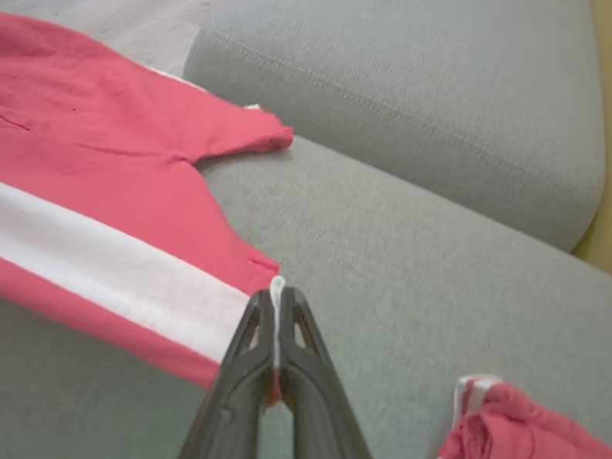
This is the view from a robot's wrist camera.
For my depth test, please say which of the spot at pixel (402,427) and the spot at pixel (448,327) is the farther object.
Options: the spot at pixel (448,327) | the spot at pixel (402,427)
the spot at pixel (448,327)
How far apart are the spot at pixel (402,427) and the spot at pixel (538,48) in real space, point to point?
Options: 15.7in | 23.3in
23.3in
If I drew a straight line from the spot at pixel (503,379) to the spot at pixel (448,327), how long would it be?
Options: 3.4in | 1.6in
1.6in
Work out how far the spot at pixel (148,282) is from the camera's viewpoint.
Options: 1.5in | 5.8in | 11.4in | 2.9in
5.8in
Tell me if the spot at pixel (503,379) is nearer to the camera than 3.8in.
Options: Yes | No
No
